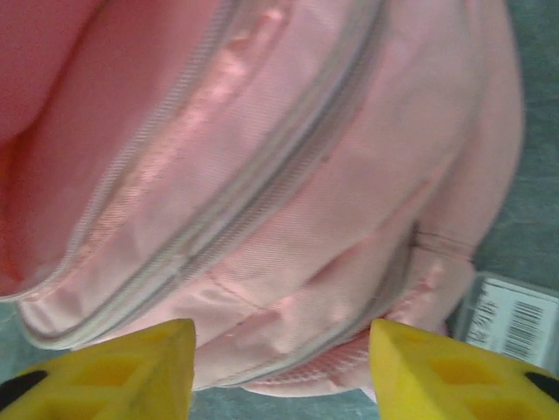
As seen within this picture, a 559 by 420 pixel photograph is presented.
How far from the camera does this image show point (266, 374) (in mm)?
154

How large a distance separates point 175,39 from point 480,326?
21.9 centimetres

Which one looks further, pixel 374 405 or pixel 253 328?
pixel 374 405

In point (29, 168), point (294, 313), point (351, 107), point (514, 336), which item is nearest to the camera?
point (351, 107)

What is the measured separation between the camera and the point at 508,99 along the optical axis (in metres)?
0.155

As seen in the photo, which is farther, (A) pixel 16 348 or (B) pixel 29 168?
(A) pixel 16 348

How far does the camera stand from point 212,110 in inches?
4.40

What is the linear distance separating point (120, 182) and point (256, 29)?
7.3 centimetres

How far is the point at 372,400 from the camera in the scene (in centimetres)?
19.8

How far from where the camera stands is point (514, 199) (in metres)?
0.179

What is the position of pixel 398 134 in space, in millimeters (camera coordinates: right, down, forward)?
(39, -25, 115)

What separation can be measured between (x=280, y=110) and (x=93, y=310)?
11.4 cm

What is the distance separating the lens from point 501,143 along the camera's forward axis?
0.504ft

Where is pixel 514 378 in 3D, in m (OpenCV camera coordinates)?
(0.042, 0.031, 0.061)

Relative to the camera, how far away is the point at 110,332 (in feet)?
0.487

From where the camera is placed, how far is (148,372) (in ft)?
0.208

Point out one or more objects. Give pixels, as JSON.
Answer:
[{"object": "clear barcoded packet", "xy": [511, 319]}]

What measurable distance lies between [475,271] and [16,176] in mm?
265
